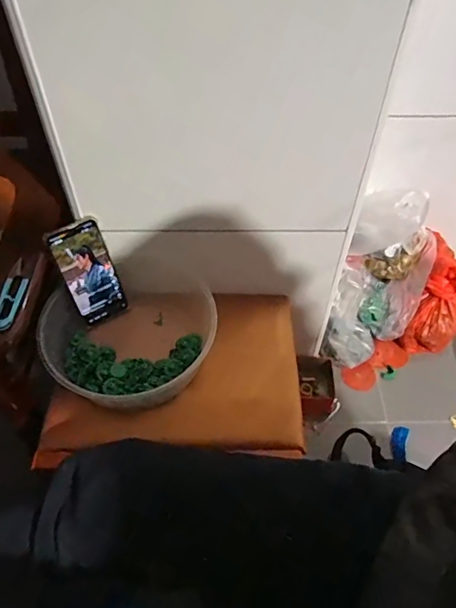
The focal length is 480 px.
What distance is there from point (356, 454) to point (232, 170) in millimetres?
590

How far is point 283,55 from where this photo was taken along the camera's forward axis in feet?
1.768

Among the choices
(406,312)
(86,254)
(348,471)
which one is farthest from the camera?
(406,312)

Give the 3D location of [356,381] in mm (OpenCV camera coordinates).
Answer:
(267, 160, 991)

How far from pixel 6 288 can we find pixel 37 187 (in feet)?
0.822

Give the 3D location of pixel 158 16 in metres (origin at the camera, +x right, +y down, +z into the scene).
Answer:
(-0.077, -0.316, 0.524)

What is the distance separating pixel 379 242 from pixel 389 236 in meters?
0.023

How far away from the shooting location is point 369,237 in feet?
3.205

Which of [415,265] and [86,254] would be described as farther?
[415,265]

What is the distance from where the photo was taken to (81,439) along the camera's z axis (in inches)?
25.09

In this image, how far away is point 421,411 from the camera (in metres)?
0.956

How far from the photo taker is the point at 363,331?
3.333 ft

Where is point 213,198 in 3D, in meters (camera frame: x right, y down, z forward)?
(-0.021, -0.150, 0.682)

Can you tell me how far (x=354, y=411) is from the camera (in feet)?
3.134

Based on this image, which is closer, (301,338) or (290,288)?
(290,288)

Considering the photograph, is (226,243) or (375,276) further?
(375,276)

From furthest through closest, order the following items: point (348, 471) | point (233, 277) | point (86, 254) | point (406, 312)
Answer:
point (406, 312), point (233, 277), point (86, 254), point (348, 471)

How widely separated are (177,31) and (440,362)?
82.6 centimetres

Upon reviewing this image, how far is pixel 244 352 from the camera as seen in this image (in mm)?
716

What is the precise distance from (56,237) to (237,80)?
314mm

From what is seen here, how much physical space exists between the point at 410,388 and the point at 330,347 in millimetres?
188

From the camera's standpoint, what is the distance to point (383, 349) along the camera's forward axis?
3.369ft

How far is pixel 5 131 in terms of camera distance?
0.747 meters
